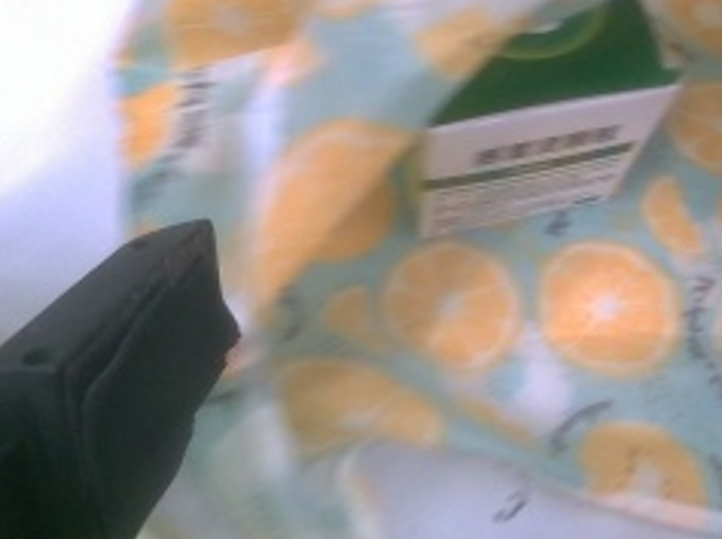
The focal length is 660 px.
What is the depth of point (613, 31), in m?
0.193
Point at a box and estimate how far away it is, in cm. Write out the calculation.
Pixel: (534, 141)
Edge pixels: (421, 173), (673, 73)
Apparent size = √((673 − 421)² + (173 − 73)²) = 271 px
Real size ≈ 7.8 cm
Distance = focal length × real size ÷ apparent size = 660 × 7.8 ÷ 271 = 19.0 cm
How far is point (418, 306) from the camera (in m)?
0.230
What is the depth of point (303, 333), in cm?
22.2
